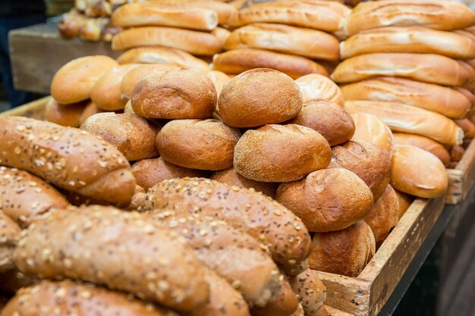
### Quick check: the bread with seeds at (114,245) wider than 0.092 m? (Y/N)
N

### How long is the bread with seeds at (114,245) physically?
0.18 m

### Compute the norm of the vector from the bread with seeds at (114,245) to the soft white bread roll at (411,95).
0.72 m

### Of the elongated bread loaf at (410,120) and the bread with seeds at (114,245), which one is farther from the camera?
The elongated bread loaf

